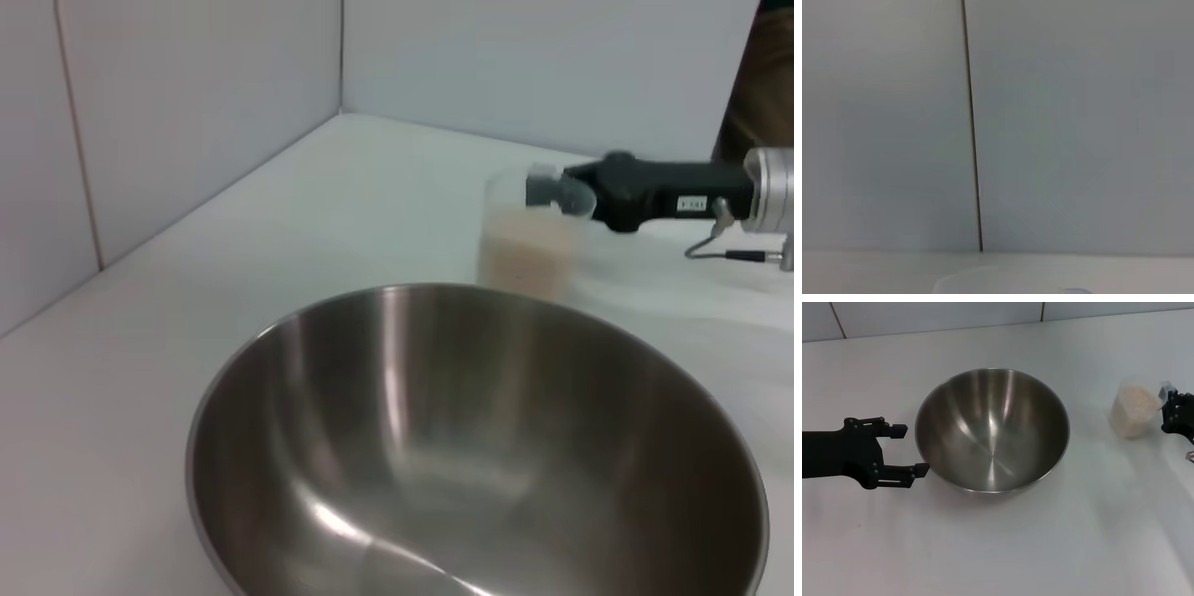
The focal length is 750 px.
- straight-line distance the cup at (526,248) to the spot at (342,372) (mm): 166
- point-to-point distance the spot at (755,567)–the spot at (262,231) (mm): 446
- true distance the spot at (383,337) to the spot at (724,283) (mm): 318
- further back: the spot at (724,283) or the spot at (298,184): spot at (298,184)
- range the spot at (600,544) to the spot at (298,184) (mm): 439
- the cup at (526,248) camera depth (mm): 489
